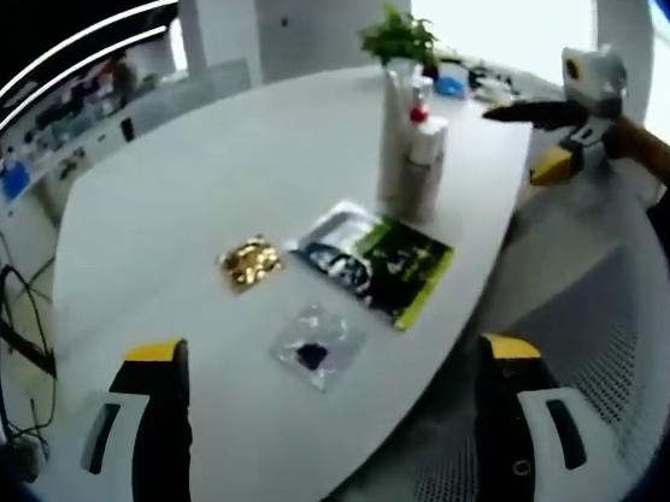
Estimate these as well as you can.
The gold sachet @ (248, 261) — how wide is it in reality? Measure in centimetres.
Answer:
6.0
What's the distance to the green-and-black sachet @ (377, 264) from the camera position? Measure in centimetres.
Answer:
26.1
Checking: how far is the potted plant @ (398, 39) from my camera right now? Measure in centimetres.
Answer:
79.2
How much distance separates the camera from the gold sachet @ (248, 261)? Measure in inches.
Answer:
11.1
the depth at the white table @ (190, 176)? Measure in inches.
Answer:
17.8
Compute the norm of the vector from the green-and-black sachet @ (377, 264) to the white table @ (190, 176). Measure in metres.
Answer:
0.400
